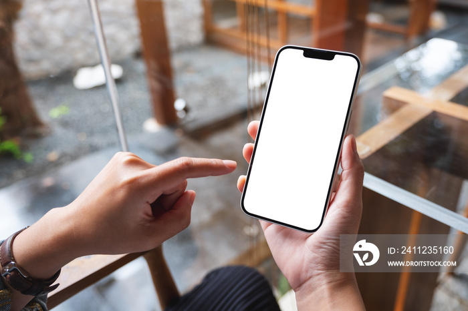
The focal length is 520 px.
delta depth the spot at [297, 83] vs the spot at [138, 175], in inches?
2.9 in
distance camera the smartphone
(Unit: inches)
16.2 in
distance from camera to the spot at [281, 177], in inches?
16.2 in
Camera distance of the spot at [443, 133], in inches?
21.6 in
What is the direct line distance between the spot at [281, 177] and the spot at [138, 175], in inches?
4.8 in
